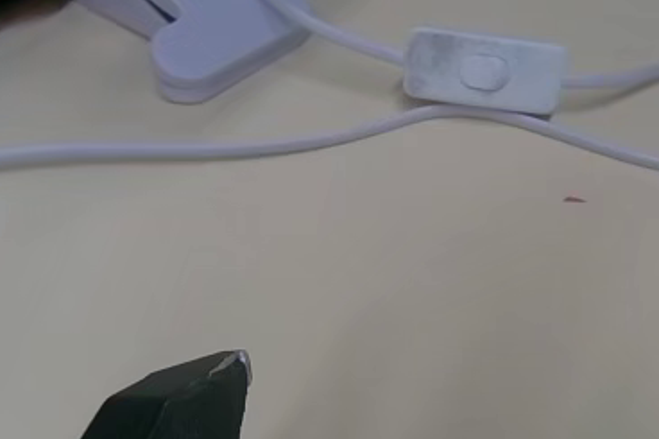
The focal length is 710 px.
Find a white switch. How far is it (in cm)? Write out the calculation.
Pixel: (473, 70)
Edge pixels: (406, 61), (560, 80)
Apparent size = √((560 − 406)² + (80 − 61)²) = 155 px
Real size ≈ 5.5 cm
Distance from the camera = focal length × real size ÷ apparent size = 710 × 5.5 ÷ 155 = 25.2 cm
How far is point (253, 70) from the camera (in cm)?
27.1
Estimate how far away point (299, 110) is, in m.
0.259
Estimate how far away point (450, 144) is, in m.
0.249
